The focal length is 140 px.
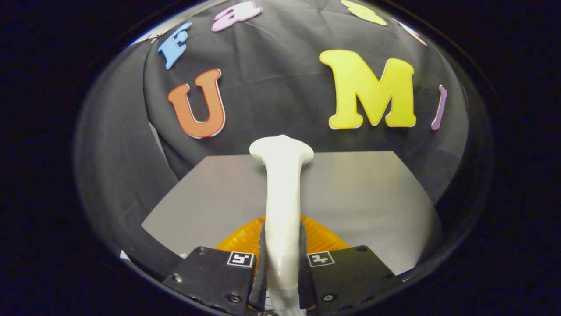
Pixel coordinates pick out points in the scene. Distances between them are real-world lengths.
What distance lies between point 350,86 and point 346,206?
37.8cm

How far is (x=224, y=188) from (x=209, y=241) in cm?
12.2

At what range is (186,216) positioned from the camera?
0.16 m

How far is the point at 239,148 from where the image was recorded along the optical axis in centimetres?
50.2

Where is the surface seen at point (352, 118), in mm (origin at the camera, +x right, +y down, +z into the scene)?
(215, -150, 391)

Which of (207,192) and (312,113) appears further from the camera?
(312,113)

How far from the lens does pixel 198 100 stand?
396 millimetres

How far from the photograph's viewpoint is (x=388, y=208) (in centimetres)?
14.2

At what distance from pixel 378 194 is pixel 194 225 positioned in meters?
0.27

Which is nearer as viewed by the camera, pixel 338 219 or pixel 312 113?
pixel 338 219

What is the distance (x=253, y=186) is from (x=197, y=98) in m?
0.44

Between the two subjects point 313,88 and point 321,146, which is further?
point 321,146

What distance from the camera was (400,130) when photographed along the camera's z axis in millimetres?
374

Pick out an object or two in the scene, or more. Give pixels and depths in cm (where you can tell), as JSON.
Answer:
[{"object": "orange garment", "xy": [246, 239]}, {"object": "steamer", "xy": [280, 193]}, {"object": "grey table", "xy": [363, 193], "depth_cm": 18.3}]

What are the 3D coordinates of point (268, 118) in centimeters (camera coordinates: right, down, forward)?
(-5.1, -15.4, 43.3)

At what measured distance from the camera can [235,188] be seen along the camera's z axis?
230 millimetres

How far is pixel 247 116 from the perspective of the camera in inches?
17.05

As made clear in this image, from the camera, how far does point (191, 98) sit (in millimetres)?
390
